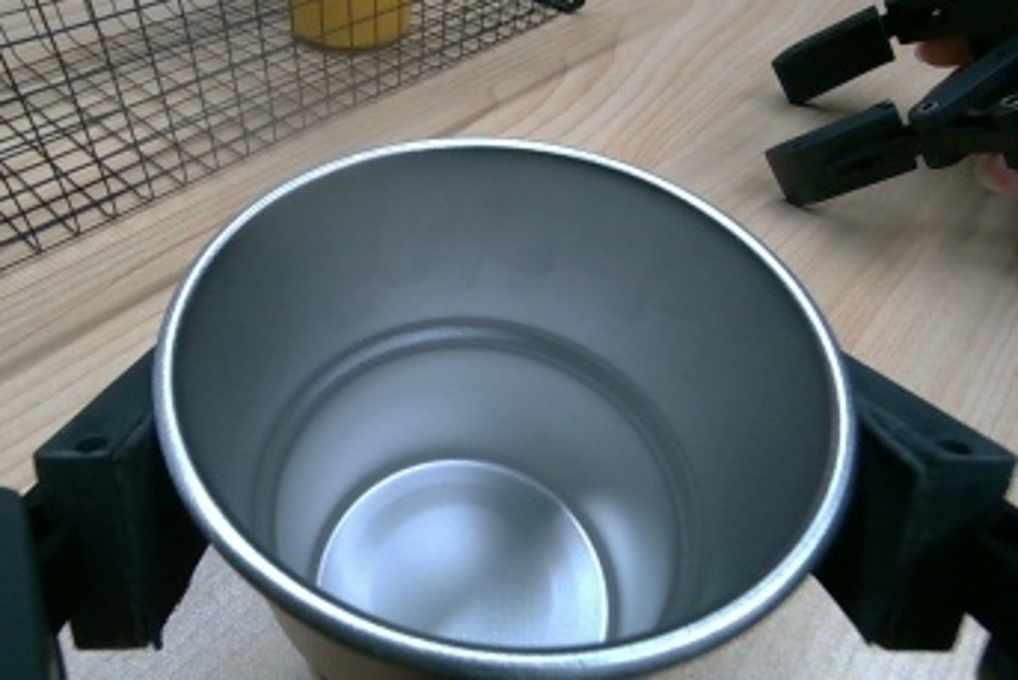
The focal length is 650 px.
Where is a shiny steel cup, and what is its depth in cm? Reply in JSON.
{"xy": [506, 414], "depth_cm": 12.9}
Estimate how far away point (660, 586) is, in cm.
9.7
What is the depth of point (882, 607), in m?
0.066
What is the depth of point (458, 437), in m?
0.138
